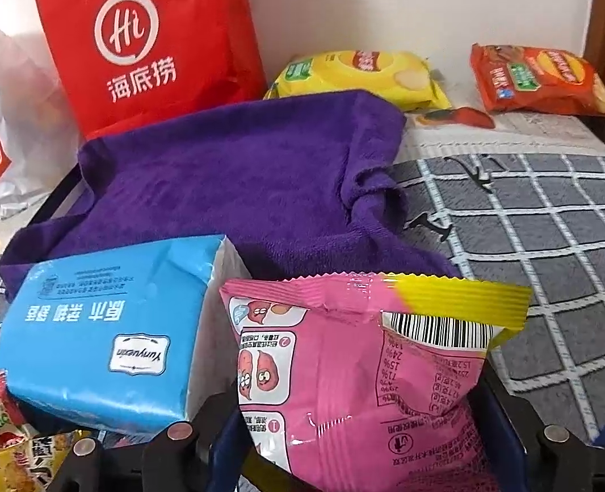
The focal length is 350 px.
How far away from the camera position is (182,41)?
29.6 centimetres

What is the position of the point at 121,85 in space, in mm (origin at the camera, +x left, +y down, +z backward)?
(213, -182, -331)

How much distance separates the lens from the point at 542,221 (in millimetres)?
190

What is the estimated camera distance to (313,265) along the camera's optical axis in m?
0.166

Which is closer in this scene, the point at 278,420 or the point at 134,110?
the point at 278,420

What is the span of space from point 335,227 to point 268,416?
5.64 inches

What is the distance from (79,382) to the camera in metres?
0.113

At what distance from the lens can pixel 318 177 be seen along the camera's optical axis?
25.5 cm

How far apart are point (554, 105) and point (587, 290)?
0.279 metres

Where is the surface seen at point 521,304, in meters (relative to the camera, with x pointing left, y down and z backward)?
(-0.067, 0.018, -0.092)

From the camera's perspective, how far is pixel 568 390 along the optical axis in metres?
0.115

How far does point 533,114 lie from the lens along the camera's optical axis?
0.315 m

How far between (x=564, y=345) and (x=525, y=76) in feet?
1.056

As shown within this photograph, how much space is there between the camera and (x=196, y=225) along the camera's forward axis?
25.1 centimetres

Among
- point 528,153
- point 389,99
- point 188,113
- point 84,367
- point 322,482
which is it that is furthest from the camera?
point 188,113

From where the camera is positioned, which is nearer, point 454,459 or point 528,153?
point 454,459

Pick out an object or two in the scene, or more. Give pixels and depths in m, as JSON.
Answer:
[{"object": "blue tissue pack", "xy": [106, 341], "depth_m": 0.121}, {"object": "pink snack bag", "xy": [368, 397], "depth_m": 0.072}, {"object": "bed", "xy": [561, 227], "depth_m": 0.184}]

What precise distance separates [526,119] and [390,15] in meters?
0.209
